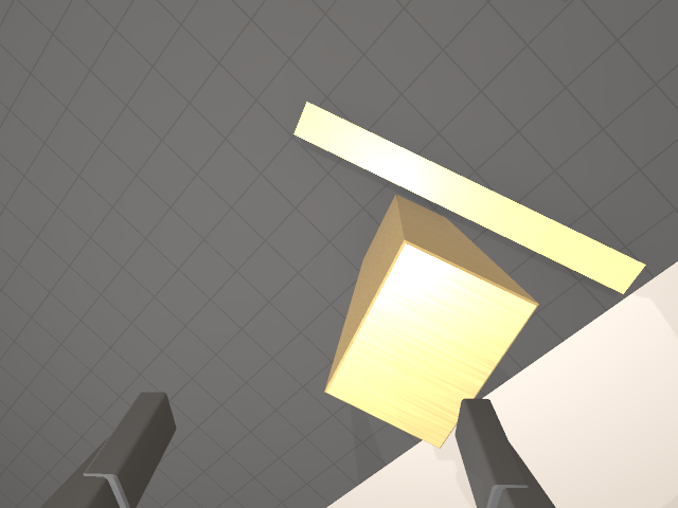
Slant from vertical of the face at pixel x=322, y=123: 90 deg
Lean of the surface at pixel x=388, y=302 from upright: 90 deg
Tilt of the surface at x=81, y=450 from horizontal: 0 deg
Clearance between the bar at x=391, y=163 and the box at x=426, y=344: 0.3 inches
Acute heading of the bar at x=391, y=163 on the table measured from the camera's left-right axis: 25 deg
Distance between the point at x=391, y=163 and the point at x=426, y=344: 7.2 inches
